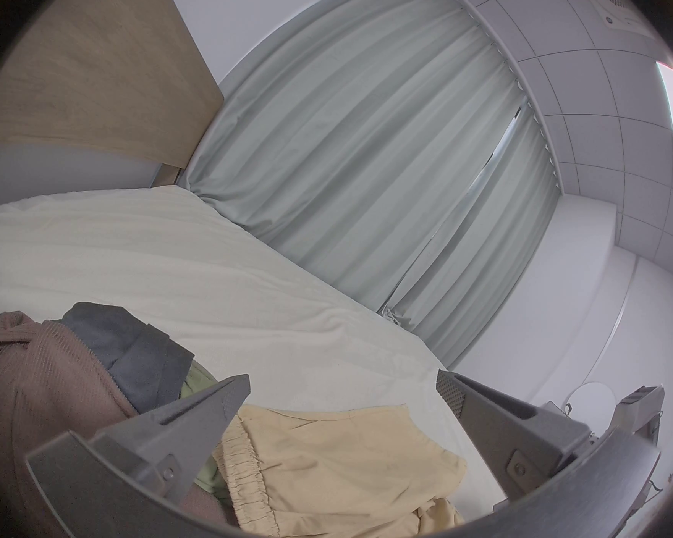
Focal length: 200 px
Q: What's the z-distance of the spot at (173, 379) from the camera? Answer in a sentence.
A: Judging by eye, the spot at (173, 379) is 14 cm from the camera.
Q: Estimate depth: the spot at (471, 386). Answer in a sentence.
A: From the lens, the spot at (471, 386) is about 6 cm away.
Q: What depth does the camera see the spot at (253, 337) at? Answer in a sentence.
A: The distance between the lens and the spot at (253, 337) is 34 cm.
Q: What's the distance to the spot at (407, 385) from the camera position? Answer in a sentence.
A: The spot at (407, 385) is at a depth of 58 cm.
Q: Would the spot at (382, 126) be farther from the viewpoint than the spot at (399, 263)?
A: no
Q: The spot at (202, 137) — depth? Answer in a sentence.
A: From the lens, the spot at (202, 137) is about 72 cm away.
